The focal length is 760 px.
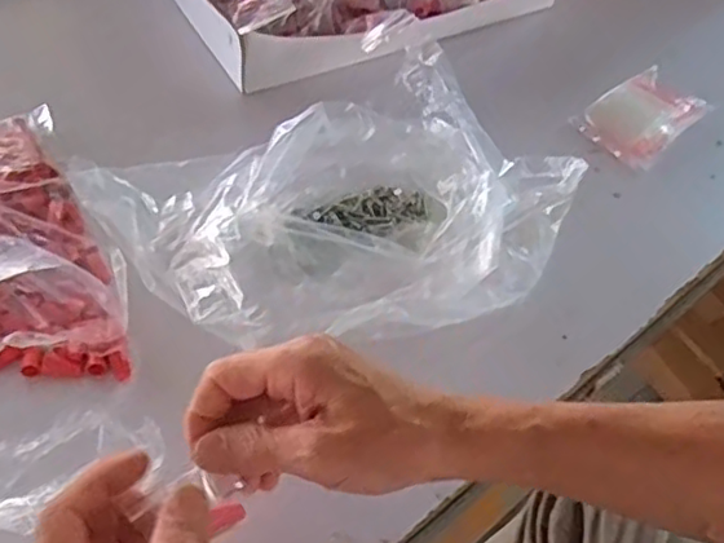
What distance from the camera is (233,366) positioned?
1.175 ft

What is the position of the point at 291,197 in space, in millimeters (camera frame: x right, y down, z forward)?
(-51, -53, 545)

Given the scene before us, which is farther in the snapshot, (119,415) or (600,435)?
(119,415)

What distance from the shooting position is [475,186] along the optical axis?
521mm

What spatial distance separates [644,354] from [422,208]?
74.6 centimetres

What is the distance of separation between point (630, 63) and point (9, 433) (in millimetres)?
1354

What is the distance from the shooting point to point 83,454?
16.78 inches

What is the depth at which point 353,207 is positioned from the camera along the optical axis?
55.6 cm

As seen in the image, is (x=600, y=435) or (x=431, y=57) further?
(x=431, y=57)

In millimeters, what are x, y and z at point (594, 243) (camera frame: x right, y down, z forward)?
(221, -26, 725)

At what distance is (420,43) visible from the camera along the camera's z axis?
600 mm

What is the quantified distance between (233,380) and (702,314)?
33.72 inches

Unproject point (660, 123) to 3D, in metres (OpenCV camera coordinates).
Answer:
(0.251, -0.124, 0.639)

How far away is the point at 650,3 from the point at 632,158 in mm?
856

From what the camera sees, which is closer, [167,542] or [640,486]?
[167,542]

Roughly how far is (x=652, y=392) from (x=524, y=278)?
0.784 metres

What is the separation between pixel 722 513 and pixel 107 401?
331 mm

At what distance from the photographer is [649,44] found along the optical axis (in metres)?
1.406

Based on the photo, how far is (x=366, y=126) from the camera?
0.566 metres

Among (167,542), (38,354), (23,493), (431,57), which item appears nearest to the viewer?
(167,542)

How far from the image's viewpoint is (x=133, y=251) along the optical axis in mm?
499

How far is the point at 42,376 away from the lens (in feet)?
1.496

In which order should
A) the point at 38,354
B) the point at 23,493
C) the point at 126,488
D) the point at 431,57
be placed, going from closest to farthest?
the point at 126,488
the point at 23,493
the point at 38,354
the point at 431,57
